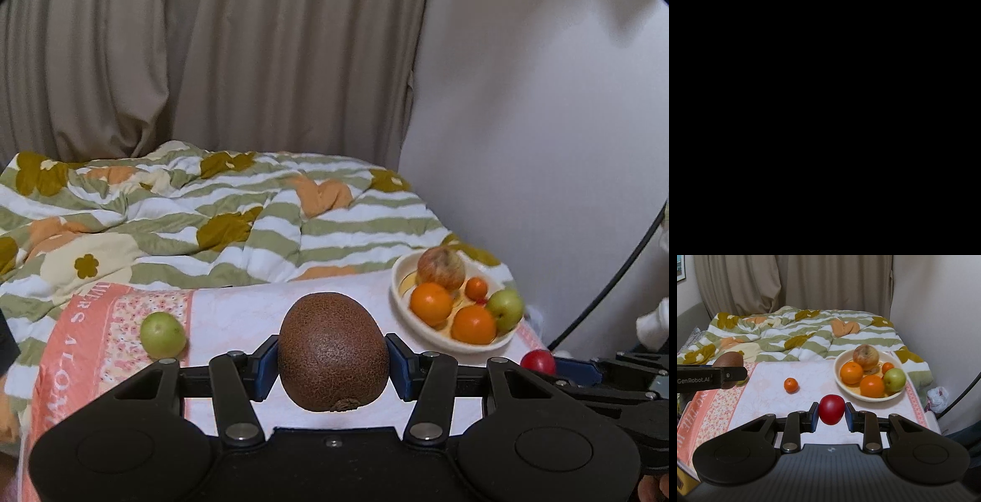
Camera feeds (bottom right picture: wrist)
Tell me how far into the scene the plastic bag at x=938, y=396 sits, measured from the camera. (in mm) 629
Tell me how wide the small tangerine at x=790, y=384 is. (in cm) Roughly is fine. 4
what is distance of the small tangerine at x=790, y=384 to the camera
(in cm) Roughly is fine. 34
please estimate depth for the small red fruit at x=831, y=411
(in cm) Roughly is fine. 13
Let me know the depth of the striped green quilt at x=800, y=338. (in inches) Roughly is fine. 33
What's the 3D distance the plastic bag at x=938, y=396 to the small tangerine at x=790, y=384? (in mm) 778
